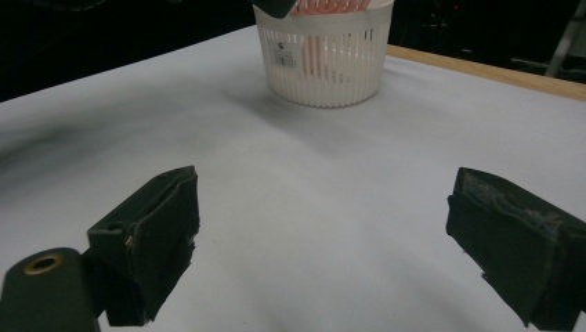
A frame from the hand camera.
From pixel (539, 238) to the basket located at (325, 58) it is 27.5 cm.
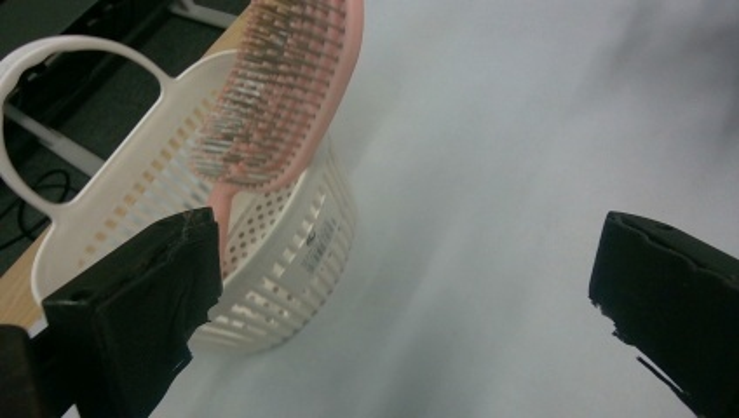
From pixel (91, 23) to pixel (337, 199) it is 215.0 cm.
